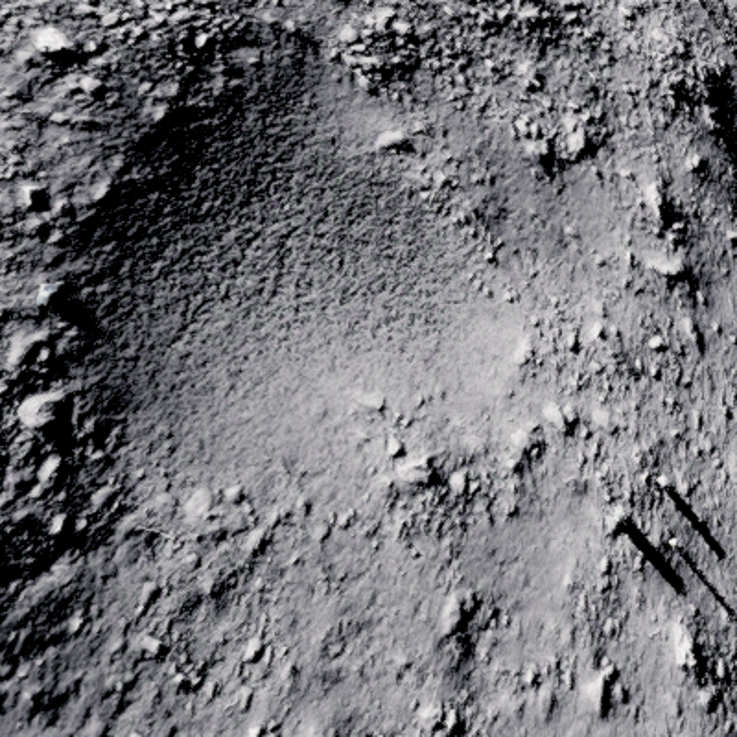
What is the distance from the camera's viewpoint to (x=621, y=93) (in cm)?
195

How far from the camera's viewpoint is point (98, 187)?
1.12 m

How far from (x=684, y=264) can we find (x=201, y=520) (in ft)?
5.29

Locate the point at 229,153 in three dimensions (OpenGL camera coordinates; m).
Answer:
(-0.28, 0.45, -1.24)

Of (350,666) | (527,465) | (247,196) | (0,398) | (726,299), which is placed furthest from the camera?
(726,299)

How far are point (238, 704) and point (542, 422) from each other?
804 mm

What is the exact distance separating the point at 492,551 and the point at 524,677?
0.23 m

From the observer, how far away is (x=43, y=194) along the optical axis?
3.54ft

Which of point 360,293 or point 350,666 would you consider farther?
point 360,293

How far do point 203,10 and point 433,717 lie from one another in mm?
1516

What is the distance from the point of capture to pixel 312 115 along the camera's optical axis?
136cm

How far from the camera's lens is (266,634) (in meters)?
1.02

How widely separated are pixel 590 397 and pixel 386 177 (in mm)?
747

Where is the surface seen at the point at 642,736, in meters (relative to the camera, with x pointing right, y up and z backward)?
(0.57, -0.75, -1.22)

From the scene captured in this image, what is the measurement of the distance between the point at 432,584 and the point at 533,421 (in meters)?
0.44

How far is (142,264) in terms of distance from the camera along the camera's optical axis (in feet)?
3.64

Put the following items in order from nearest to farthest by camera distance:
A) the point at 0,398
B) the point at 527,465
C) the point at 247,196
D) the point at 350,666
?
the point at 0,398
the point at 350,666
the point at 247,196
the point at 527,465

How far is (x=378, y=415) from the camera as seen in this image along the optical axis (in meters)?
1.20

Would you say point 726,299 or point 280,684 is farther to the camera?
point 726,299

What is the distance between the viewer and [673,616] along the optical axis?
53.0 inches

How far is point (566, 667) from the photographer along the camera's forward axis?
1203 mm

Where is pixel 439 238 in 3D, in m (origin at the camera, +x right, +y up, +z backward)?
(0.18, 0.32, -1.40)

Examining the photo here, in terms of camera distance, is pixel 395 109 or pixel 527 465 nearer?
pixel 527 465
